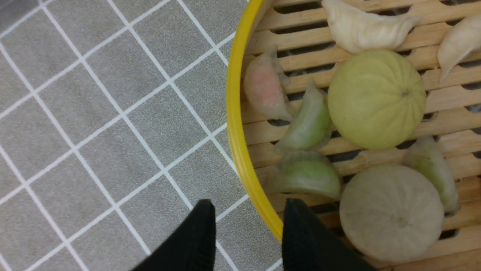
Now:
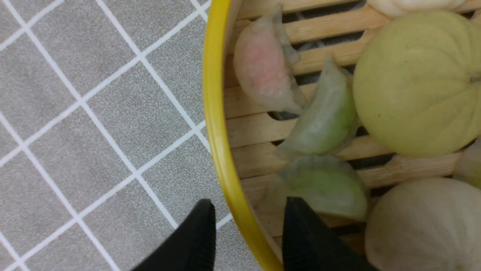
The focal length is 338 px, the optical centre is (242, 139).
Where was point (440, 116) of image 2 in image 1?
[385, 118]
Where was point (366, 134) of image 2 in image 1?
[339, 136]
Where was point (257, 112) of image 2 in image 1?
[260, 120]
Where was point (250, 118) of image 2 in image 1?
[255, 124]
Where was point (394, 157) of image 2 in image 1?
[359, 153]
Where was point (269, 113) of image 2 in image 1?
[268, 120]
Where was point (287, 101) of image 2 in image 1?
[282, 111]
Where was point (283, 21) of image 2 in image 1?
[278, 56]
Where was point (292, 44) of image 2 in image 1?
[284, 72]
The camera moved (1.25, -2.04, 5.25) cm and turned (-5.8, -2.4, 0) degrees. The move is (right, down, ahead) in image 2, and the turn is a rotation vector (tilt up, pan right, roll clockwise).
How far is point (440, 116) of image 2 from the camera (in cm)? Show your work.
In image 1: (385, 118)
Lens distortion: small
With the camera's turn undone = (385, 118) rotated by (5.8, 2.4, 0) degrees = (404, 83)
Shift in x = 404 − 440 = -36 px
Pixels from centre = 404 − 242 = 162 px
Depth = (focal length × move right − pixels from centre × move ahead) ÷ shift = (338 × 1.25 − 162 × 5.25) ÷ (-36) = (422.5 − 850.5) ÷ (-36) = -428 ÷ (-36) = 11.9 cm
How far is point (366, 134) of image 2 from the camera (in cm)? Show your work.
In image 1: (339, 136)
Lens distortion: small
With the camera's turn undone = (339, 136) rotated by (5.8, 2.4, 0) degrees = (355, 101)
Shift in y = 101 − 134 = -33 px
Pixels from centre = 101 − 139 = -38 px
Depth = (focal length × move down − pixels from centre × move ahead) ÷ shift = (338 × (-2.04) − (-38) × 5.25) ÷ (-33) = (-689.52 − (-199.5)) ÷ (-33) = -490.02 ÷ (-33) = 14.8 cm
